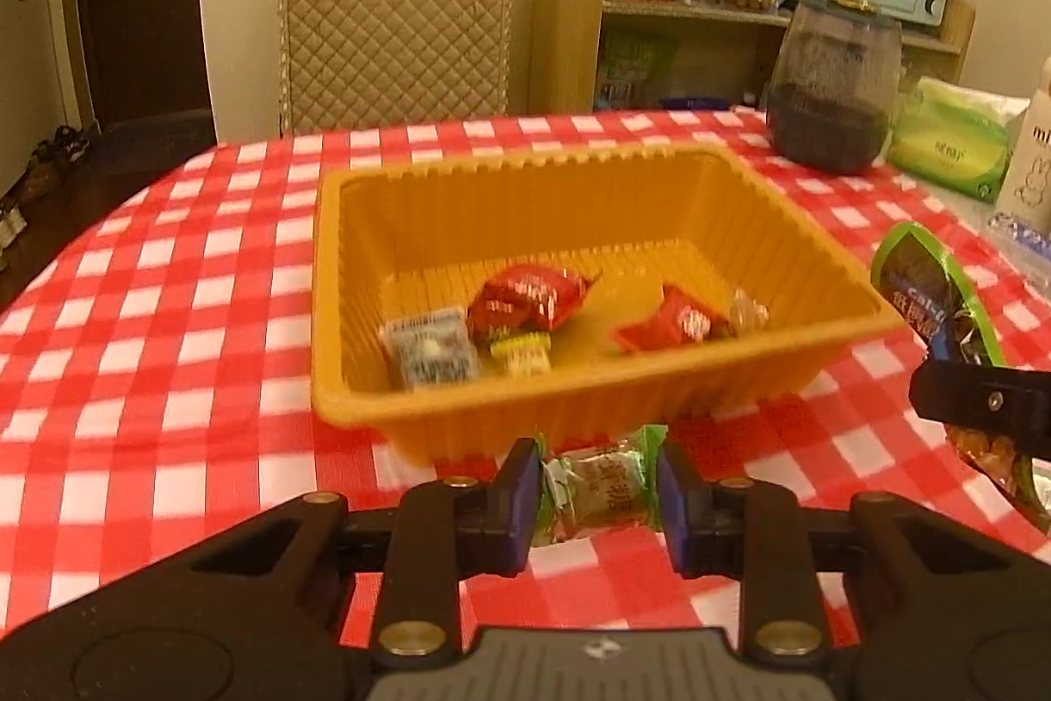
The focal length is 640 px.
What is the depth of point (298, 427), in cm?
28.5
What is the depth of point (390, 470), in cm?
27.4
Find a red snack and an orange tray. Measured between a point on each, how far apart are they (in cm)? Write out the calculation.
Red snack: at (529, 294), depth: about 34.6 cm
Orange tray: at (410, 240), depth: about 39.4 cm
Offset in the image plane: about 8.9 cm
Depth offset = 39.4 - 34.6 = 4.8 cm
Straight-line distance = sqrt(offset in the image plane^2 + depth offset^2) = sqrt(8.9^2 + 4.8^2) = 10.1 cm
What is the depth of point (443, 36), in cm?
108.5
